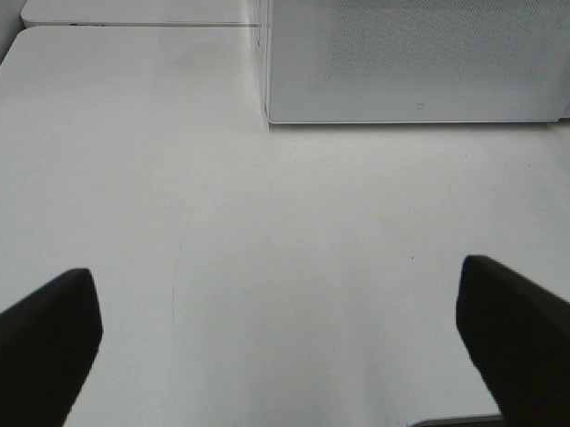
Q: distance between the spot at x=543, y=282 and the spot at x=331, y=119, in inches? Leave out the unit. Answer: 10.7
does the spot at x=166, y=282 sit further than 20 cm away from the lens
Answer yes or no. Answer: yes
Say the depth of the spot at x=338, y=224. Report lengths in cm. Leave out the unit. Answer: 45.8
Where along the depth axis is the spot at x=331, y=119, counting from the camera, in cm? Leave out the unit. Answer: 53.0
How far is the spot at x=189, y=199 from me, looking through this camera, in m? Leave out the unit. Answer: 0.468
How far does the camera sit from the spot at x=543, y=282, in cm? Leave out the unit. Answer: 42.9
